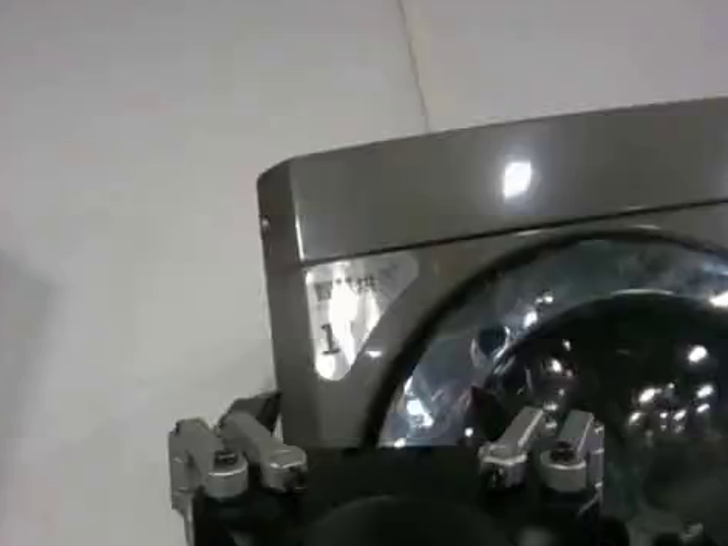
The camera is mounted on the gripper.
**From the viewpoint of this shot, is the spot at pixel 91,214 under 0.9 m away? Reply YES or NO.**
NO

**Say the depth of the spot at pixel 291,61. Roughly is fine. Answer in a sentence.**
The depth is 1.6 m.

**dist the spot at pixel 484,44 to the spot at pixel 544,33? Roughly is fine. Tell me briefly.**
0.2 m or so.

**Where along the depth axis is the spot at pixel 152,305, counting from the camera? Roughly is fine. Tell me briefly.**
Depth: 1.3 m.

